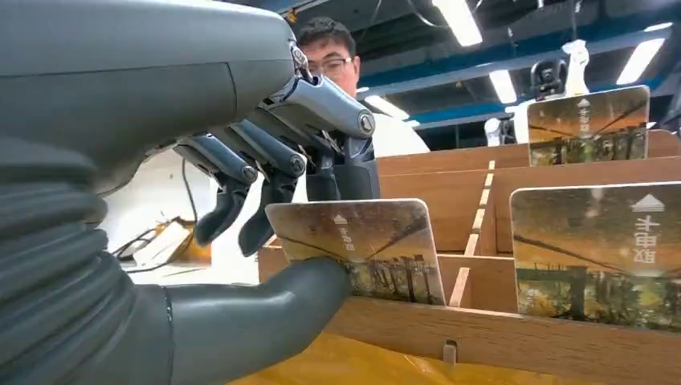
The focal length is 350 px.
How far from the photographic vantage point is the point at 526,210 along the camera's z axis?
92 millimetres

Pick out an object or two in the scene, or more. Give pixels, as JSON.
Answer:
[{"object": "box", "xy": [522, 346]}]

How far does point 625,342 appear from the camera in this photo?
90 millimetres

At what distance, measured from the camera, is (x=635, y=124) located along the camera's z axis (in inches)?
7.05

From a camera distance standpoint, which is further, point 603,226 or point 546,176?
point 546,176

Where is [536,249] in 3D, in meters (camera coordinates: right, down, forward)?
(0.054, 0.015, 0.095)

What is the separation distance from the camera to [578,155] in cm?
19.7

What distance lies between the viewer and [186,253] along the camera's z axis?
64.3cm

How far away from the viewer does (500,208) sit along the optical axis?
218 millimetres

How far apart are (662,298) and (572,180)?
12.6 centimetres

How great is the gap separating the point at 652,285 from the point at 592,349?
0.023 metres

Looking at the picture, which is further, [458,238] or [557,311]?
[458,238]

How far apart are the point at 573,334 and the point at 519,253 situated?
0.087 ft

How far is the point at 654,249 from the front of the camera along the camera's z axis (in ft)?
0.272

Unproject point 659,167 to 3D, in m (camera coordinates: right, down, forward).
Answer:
(0.163, -0.014, 0.176)

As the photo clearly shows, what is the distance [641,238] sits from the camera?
0.273ft
